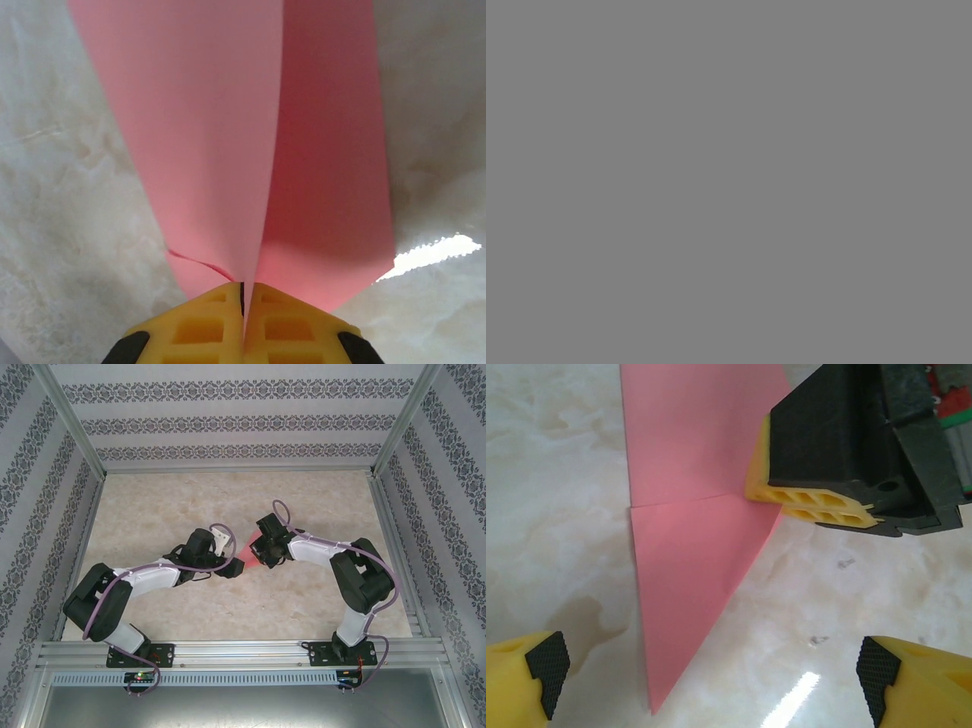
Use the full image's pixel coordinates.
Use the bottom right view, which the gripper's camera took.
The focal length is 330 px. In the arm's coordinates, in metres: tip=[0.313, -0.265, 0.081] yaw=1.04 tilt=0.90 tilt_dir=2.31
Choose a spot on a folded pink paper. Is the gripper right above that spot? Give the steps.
Folded pink paper: at (691, 512)
Going straight down, the gripper lands at: (663, 656)
Error right in the image ≈ 0.011 m
Error up in the image ≈ 0.075 m
Image right, in the arm's axes = (cos(yaw), sin(yaw)) = (cos(1.04), sin(1.04)) = (0.506, 0.862)
Image up, in the arm's axes = (-sin(yaw), cos(yaw)) = (-0.862, 0.506)
Move = error right × image right + error up × image up = 0.011 × (0.506, 0.862) + 0.075 × (-0.862, 0.506) = (-0.059, 0.047) m
Target = tip + move = (0.313, -0.265) + (-0.059, 0.047) = (0.254, -0.218) m
Length of the move = √((-0.059)² + 0.047²) = 0.075 m
Lined up (within 0.02 m)? 0.075 ≥ 0.02, so no
